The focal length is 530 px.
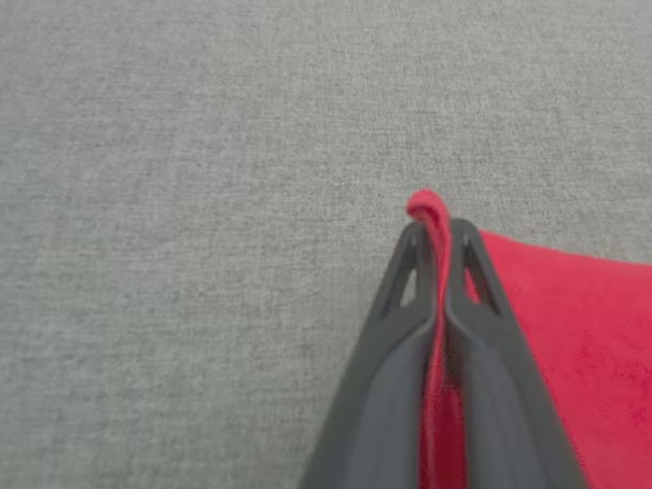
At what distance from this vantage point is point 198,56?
20.0 centimetres

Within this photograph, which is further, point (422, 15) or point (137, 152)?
point (422, 15)

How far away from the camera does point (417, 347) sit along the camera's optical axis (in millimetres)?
76

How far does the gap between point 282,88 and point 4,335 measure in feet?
0.342

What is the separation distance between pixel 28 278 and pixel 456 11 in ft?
0.582

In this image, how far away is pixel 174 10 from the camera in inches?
8.66

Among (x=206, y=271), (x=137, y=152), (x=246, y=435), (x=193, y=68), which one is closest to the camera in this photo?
(x=246, y=435)

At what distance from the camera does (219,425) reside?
12.7 cm

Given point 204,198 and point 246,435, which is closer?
point 246,435

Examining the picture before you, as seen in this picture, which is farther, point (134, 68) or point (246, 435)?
point (134, 68)

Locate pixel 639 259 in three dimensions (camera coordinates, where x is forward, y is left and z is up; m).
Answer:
(0.136, -0.088, -0.005)

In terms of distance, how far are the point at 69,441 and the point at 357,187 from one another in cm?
9.1

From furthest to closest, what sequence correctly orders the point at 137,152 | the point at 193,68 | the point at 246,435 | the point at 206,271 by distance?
the point at 193,68 → the point at 137,152 → the point at 206,271 → the point at 246,435

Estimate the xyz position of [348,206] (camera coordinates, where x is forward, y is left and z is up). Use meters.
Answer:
(0.155, -0.007, 0.011)

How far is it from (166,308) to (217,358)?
1.9cm

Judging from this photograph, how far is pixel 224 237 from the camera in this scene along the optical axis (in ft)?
0.504

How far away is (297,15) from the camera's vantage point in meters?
0.214

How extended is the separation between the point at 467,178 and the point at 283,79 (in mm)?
76

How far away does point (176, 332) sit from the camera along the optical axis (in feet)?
0.460

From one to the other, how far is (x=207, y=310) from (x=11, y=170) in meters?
0.079

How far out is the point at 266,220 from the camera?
15.5 cm

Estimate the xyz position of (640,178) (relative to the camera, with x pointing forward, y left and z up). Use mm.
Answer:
(151, -100, 21)

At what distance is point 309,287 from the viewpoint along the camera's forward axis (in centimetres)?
14.3
